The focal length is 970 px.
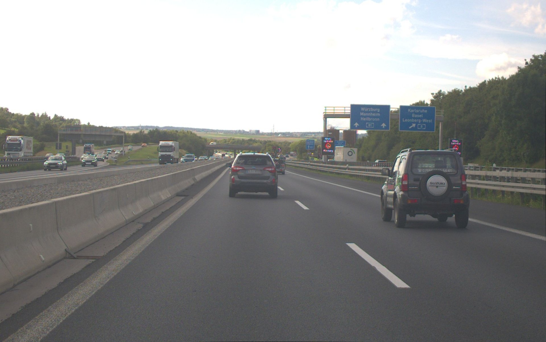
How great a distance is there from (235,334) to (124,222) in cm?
1226

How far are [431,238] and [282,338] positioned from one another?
11.3 metres

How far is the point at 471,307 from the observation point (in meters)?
10.2

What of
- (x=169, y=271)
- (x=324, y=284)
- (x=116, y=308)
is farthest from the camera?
(x=169, y=271)

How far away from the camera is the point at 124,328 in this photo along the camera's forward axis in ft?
28.9

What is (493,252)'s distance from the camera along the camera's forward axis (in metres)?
16.2

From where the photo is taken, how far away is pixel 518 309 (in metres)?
10.0

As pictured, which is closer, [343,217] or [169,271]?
[169,271]

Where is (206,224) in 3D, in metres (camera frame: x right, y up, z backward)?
(-1.49, -1.29, -22.41)

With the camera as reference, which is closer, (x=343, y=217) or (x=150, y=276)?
(x=150, y=276)

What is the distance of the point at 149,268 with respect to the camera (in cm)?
1344

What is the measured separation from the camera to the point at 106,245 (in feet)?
55.9

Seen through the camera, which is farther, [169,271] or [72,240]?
[72,240]

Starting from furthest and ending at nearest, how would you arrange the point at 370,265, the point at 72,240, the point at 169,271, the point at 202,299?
the point at 72,240
the point at 370,265
the point at 169,271
the point at 202,299

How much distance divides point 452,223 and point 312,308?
10649mm

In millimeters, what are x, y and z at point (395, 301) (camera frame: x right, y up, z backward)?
(1349, -1438, -10555)

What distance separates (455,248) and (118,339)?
31.7 ft

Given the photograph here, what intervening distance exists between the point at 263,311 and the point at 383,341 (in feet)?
6.40

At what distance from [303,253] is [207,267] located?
244 centimetres

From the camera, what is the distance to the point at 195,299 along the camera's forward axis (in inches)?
417

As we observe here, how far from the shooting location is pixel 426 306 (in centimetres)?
1021

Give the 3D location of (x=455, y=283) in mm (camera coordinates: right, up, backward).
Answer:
(2300, -1426, -12133)

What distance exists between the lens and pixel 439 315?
9.72 metres
